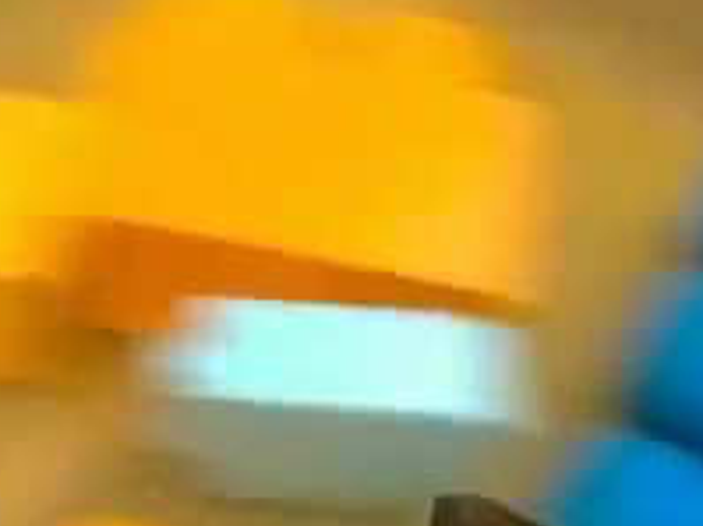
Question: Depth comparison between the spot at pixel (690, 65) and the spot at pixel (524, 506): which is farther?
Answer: the spot at pixel (690, 65)

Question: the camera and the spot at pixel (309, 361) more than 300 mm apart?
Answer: no

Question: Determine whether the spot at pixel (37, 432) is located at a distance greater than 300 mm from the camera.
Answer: no

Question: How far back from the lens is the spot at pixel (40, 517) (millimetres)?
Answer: 161 mm

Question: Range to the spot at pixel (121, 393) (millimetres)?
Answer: 173 mm

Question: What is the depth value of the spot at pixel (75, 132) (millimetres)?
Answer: 163 mm

